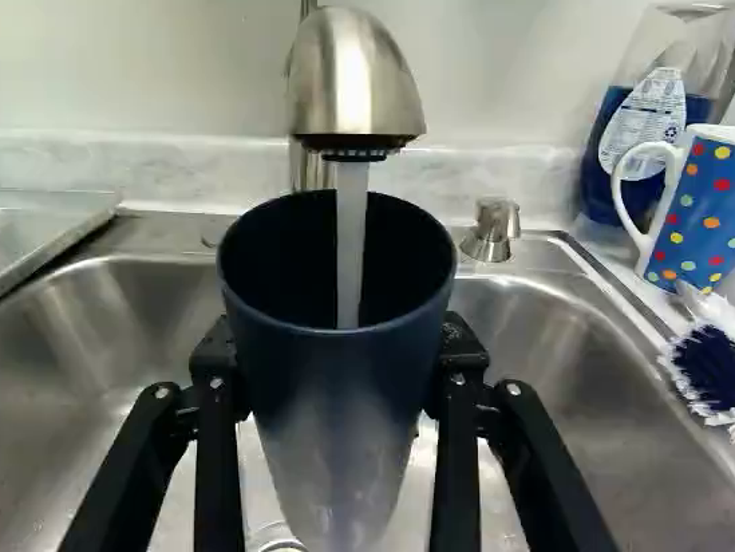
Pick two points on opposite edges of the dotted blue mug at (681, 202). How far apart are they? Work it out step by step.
Real size ≈ 12.8 cm
Edge pixels: (681, 135), (681, 279)
Size in pixels = 279 − 135 = 144 px
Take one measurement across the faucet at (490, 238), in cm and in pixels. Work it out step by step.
Real size ≈ 6.7 cm
Edge pixels: (482, 260), (505, 199)
Size in pixels = √((505 − 482)² + (260 − 199)²) = 65 px
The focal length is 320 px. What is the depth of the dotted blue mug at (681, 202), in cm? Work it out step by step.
Depth = focal length × real size ÷ size in pixels = 320 × 12.8 ÷ 144 = 28.4 cm
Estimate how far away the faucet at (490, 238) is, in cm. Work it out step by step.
Depth = focal length × real size ÷ size in pixels = 320 × 6.7 ÷ 65 = 33.0 cm
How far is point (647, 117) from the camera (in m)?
0.303
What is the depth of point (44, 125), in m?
0.432
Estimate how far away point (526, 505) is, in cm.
9.6
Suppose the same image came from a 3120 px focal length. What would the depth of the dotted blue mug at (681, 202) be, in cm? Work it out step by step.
Depth = focal length × real size ÷ size in pixels = 3120 × 12.8 ÷ 144 = 277.3 cm
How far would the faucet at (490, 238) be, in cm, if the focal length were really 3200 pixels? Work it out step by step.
Depth = focal length × real size ÷ size in pixels = 3200 × 6.7 ÷ 65 = 329.8 cm
